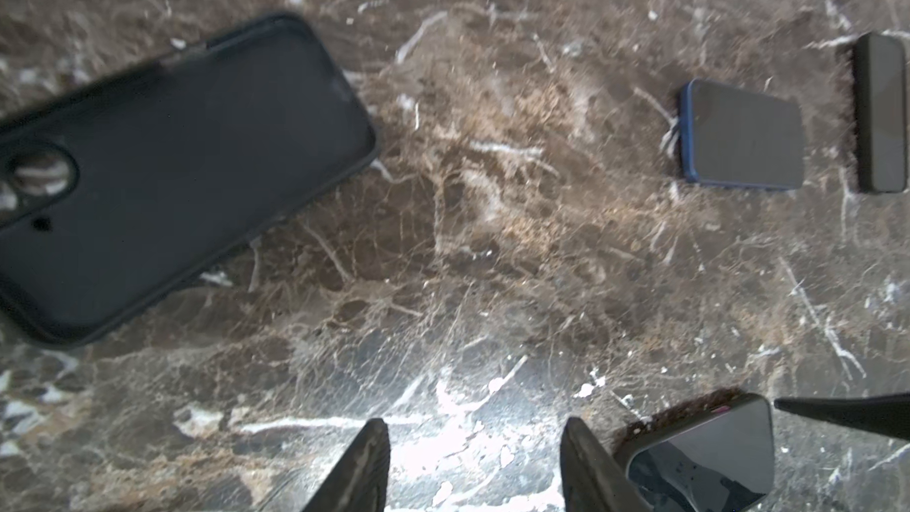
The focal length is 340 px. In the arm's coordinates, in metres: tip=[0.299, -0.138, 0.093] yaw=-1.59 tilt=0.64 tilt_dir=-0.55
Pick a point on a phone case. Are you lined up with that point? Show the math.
Phone case: pixel (169, 171)
Going straight down, the gripper lands at: (410, 365)
Gap right in the image ≈ -0.103 m
Gap up in the image ≈ 0.084 m
Image right, in the arm's axes = (cos(yaw), sin(yaw)) = (cos(-1.59), sin(-1.59)) = (-0.019, -1.000)
Image up, in the arm's axes = (-sin(yaw), cos(yaw)) = (1.000, -0.019)
Move = gap right · image right + gap up · image up = -0.103 · (-0.019, -1.000) + 0.084 · (1.000, -0.019) = (0.086, 0.101) m
Goal = tip + move = (0.299, -0.138) + (0.086, 0.101) = (0.385, -0.037) m
Length of the move = √(0.086² + 0.101²) = 0.133 m
Lined up (within 0.02 m)? 0.133 ≥ 0.02, so no
